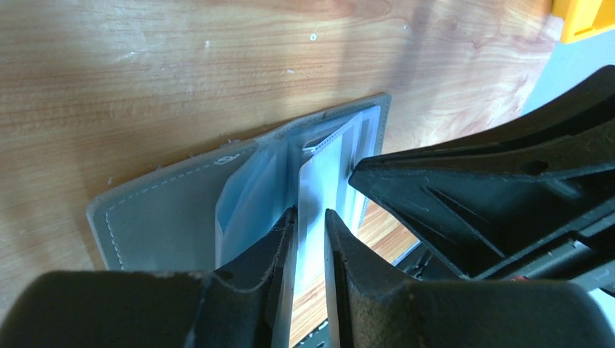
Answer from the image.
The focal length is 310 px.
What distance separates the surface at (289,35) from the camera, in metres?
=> 0.115 metres
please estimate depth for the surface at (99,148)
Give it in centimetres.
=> 8.7 centimetres
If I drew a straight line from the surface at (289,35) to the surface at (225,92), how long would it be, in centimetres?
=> 3.2 centimetres
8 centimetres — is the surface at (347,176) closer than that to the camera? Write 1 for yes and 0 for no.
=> 0
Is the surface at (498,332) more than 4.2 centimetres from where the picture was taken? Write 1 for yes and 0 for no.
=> 0
